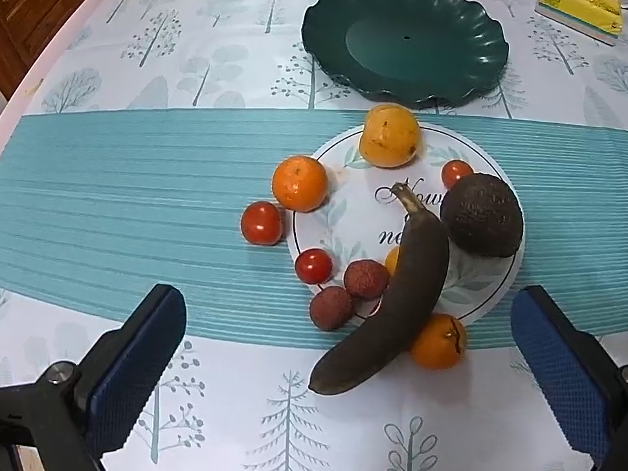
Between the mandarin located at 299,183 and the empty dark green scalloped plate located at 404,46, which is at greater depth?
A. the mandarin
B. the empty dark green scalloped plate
B. the empty dark green scalloped plate
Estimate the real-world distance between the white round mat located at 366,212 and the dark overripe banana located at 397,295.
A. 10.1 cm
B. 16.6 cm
A. 10.1 cm
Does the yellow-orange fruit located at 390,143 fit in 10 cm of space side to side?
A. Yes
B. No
A. Yes
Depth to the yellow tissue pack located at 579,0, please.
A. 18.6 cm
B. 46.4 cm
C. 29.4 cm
B. 46.4 cm
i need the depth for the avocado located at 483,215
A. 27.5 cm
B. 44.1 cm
A. 27.5 cm
